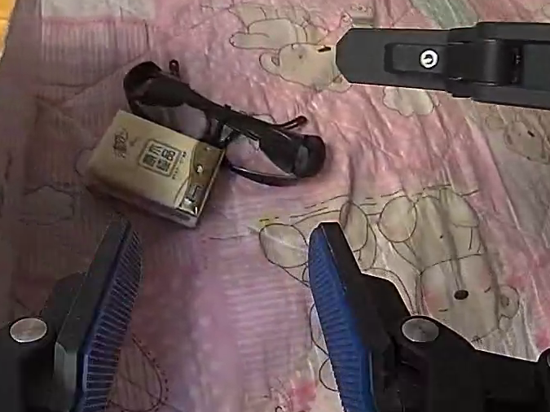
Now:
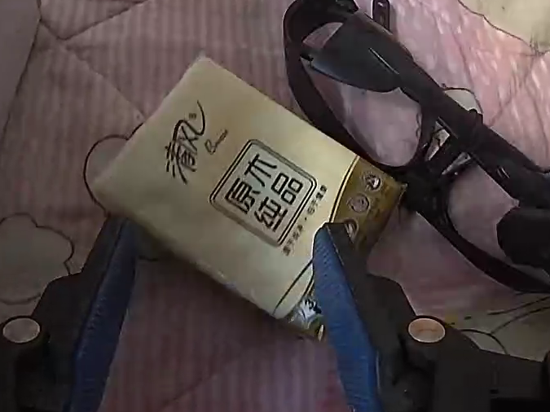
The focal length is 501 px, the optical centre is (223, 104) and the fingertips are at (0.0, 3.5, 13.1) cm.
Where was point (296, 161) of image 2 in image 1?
[171, 144]
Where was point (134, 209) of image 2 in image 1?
[100, 173]
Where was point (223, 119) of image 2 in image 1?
[136, 132]
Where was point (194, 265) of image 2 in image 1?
[130, 190]
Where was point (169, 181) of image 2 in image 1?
[116, 159]
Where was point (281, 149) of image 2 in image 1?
[164, 141]
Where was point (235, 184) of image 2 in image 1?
[145, 156]
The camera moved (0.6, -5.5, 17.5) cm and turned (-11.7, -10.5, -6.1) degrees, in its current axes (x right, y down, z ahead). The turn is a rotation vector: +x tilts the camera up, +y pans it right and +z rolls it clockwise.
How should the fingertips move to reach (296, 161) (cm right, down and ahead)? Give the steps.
Same point in image 1: (171, 144)
Lens distortion: small
Without the rotation = (171, 144) rotated by (11.7, 10.5, 6.1) degrees = (265, 40)
Shift in y = 40 − 161 = -121 px
Pixels from centre = 40 − 104 = -64 px
Depth = (focal length × move down − pixels from centre × move ahead) / shift = (501 × (-5.5) − (-64) × 17.5) / (-121) = (-2755.5 − (-1120)) / (-121) = -1635.5 / (-121) = 13.5 cm
Right of the camera = (x − centre x) × depth / focal length = (296 − 223) × 13.5 / 501 = 2.0 cm
Down from the camera = (y − centre y) × depth / focal length = (161 − 104) × 13.5 / 501 = 1.5 cm
Offset = (right, down, depth) − fingertips = (2.0, 1.5, 13.5) − (0.0, 3.5, 13.1) = (2.0, -2.0, 0.4) cm
If I closed now, would that point be between the fingertips? maybe
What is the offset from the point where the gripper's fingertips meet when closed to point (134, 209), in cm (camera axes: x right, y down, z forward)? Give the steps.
Same point in image 1: (100, 173)
Lens distortion: small
Without the rotation = (100, 173) rotated by (11.7, 10.5, 6.1) degrees = (194, 61)
Shift in y = 61 − 209 = -148 px
Pixels from centre = 61 − 104 = -43 px
Depth = (focal length × move down − pixels from centre × move ahead) / shift = (501 × (-5.5) − (-43) × 17.5) / (-148) = (-2755.5 − (-752.5)) / (-148) = -2003 / (-148) = 13.5 cm
Right of the camera = (x − centre x) × depth / focal length = (134 − 223) × 13.5 / 501 = -2.4 cm
Down from the camera = (y − centre y) × depth / focal length = (209 − 104) × 13.5 / 501 = 2.8 cm
Offset = (right, down, depth) − fingertips = (-2.4, 2.8, 13.5) − (0.0, 3.5, 13.1) = (-2.4, -0.7, 0.4) cm
If I closed now, would that point be between the fingertips? maybe
